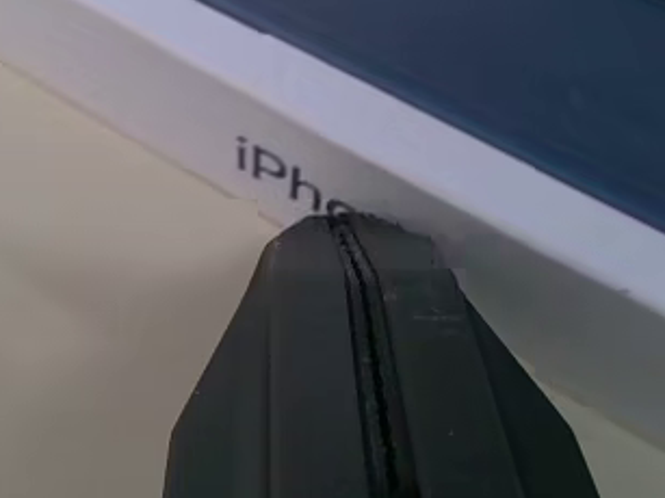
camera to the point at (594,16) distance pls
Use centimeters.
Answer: 9.9 centimeters
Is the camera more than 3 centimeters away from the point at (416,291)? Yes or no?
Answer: yes
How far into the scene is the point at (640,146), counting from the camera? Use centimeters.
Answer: 8.9 centimeters
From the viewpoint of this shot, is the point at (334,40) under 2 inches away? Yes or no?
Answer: no
